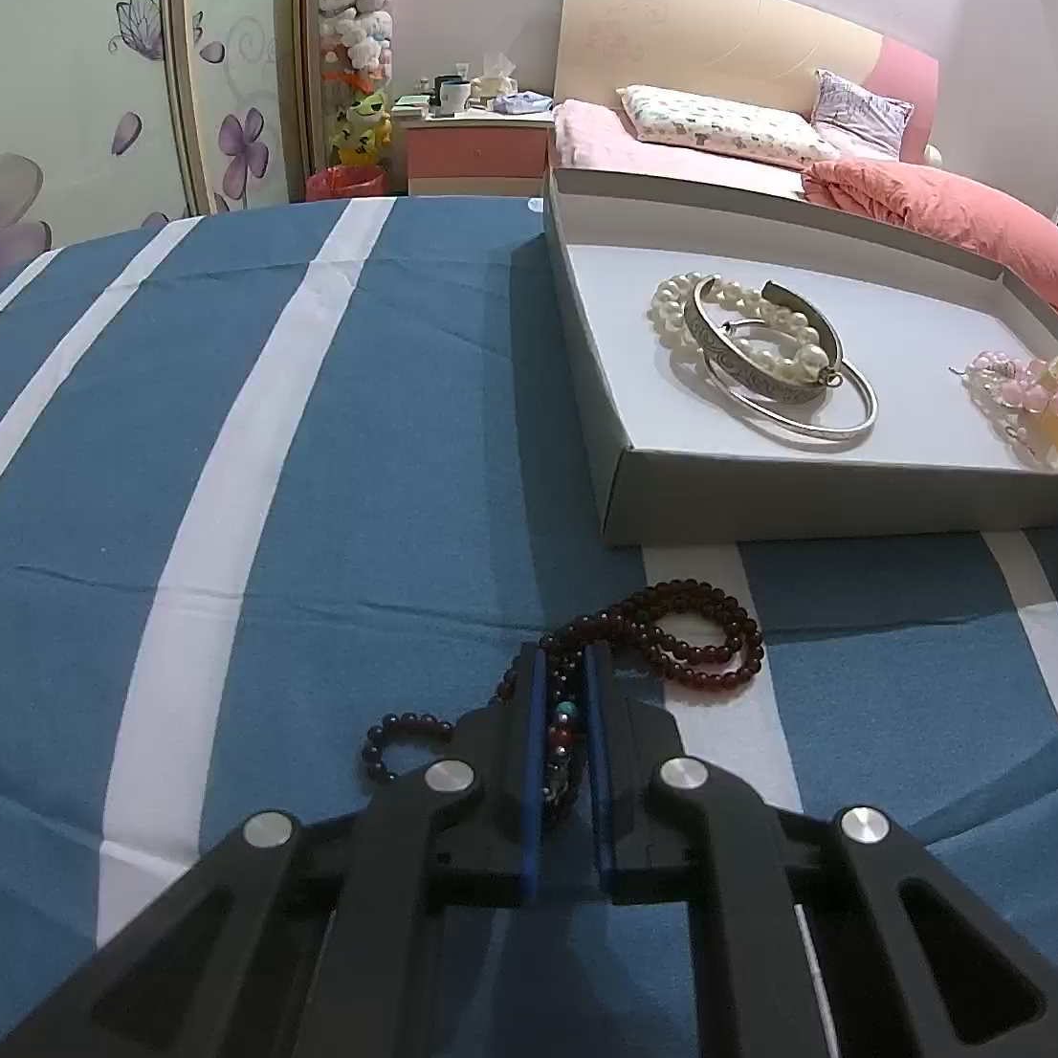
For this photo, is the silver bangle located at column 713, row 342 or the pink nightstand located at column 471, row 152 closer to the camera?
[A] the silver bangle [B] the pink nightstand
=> [A] the silver bangle
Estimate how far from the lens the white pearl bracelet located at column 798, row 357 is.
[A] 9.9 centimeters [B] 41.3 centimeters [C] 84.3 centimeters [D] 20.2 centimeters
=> [D] 20.2 centimeters
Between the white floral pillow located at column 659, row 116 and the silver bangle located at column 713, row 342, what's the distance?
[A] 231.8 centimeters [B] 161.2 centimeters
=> [B] 161.2 centimeters
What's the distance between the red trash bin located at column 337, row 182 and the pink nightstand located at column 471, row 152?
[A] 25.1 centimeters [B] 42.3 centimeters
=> [B] 42.3 centimeters
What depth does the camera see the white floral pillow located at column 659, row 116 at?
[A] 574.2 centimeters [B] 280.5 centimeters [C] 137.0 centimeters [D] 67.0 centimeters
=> [C] 137.0 centimeters
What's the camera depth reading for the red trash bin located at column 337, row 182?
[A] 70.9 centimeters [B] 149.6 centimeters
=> [B] 149.6 centimeters
